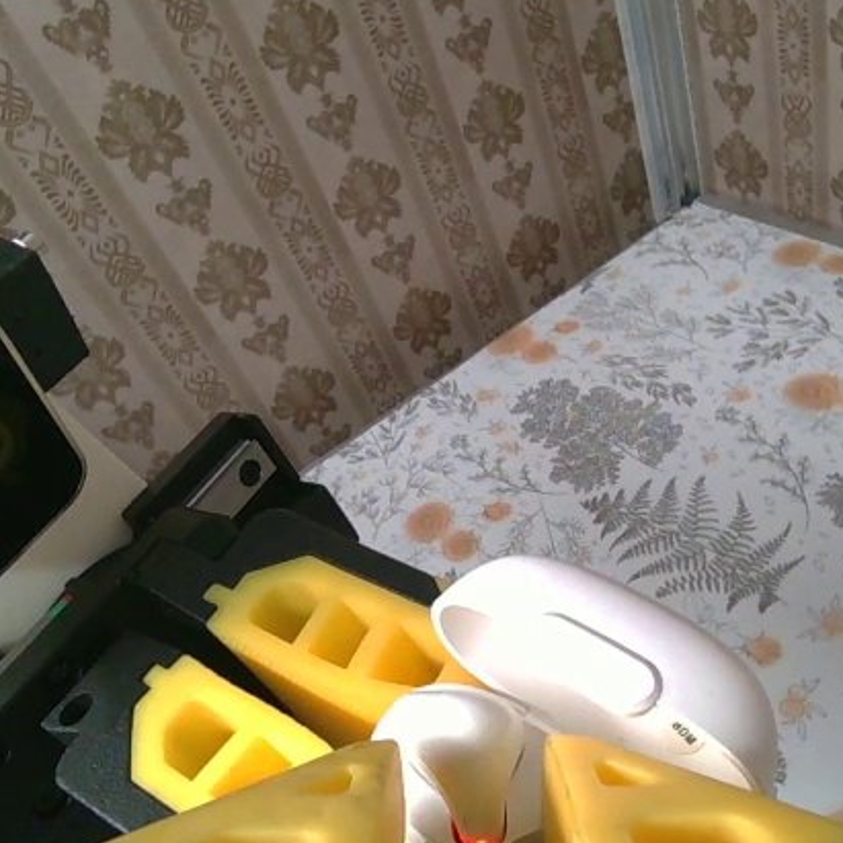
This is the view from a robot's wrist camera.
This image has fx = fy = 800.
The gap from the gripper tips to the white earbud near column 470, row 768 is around 0.2 centimetres.
